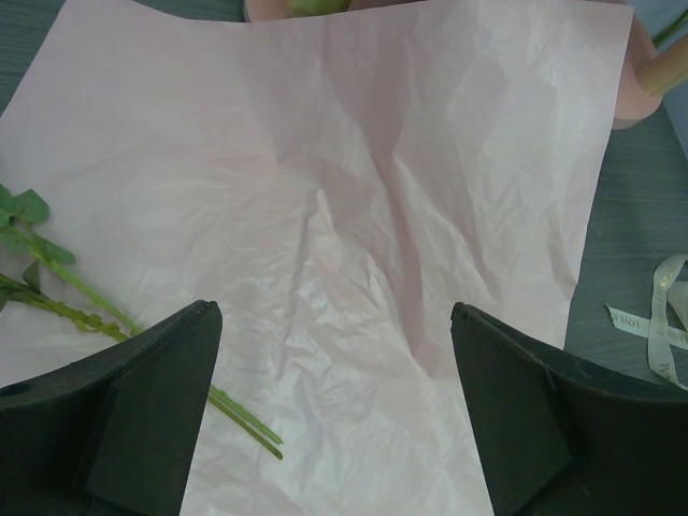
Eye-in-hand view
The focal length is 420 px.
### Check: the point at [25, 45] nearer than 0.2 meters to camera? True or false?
false

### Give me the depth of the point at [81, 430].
~0.069 meters

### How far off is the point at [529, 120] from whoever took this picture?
~0.324 meters

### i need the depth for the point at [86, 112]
~0.375 meters

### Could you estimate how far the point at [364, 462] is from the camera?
~0.360 meters

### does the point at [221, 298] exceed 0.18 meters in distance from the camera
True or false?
true

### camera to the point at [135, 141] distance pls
~0.382 meters

